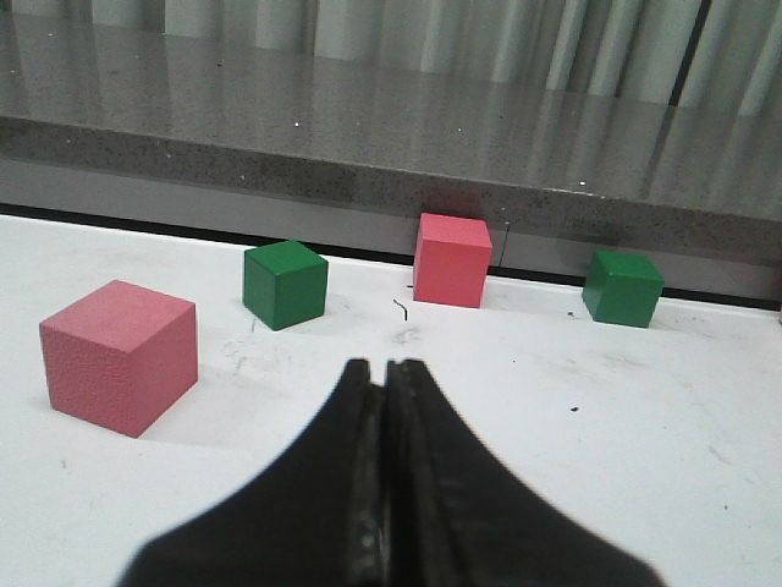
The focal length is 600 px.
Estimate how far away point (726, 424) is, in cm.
42.3
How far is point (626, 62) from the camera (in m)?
1.13
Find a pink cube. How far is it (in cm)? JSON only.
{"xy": [120, 349], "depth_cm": 31.6}
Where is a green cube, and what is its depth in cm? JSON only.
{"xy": [286, 275], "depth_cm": 44.0}
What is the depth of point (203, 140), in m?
0.55
